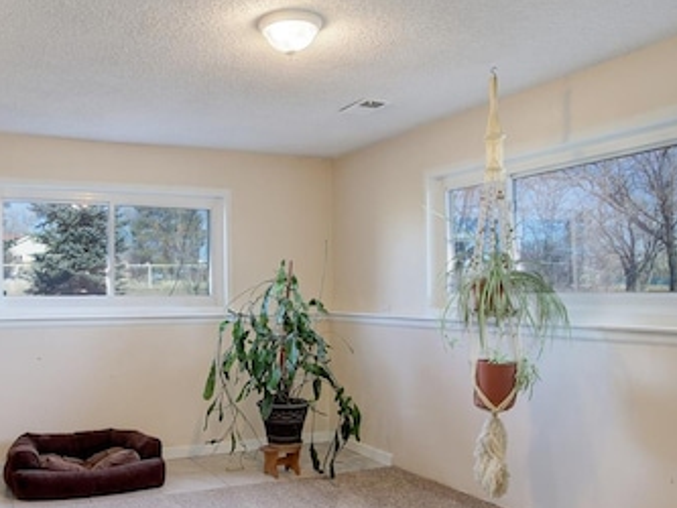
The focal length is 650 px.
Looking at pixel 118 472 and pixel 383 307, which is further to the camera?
pixel 383 307

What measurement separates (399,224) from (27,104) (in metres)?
2.46

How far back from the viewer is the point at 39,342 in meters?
4.03

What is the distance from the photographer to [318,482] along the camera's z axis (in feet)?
13.0

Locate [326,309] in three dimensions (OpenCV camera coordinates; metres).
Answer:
(-0.12, 0.44, 5.07)

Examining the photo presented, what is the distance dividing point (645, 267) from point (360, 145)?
2176 mm

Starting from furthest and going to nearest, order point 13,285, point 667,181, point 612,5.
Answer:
1. point 13,285
2. point 667,181
3. point 612,5

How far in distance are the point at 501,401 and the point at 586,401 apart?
466mm

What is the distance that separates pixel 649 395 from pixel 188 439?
2.91 metres

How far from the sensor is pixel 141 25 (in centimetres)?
254

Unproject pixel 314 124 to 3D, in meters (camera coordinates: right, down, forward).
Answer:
(-0.18, -0.80, 4.19)

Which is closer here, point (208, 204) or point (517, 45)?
point (517, 45)

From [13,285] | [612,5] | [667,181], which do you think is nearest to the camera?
[612,5]

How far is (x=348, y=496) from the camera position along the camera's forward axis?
370 centimetres

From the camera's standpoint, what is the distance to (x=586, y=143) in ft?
11.1

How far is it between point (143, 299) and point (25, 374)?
98 cm

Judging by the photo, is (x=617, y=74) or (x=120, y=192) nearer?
(x=617, y=74)

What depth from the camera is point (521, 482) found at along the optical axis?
11.6 feet

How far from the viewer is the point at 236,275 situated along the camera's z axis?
4.81 m

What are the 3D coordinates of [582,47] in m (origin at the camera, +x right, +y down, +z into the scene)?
(1.01, -0.87, 3.09)

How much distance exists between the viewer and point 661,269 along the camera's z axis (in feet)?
10.4

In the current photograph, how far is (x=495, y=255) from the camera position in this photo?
3.12m

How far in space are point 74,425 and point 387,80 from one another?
294 cm
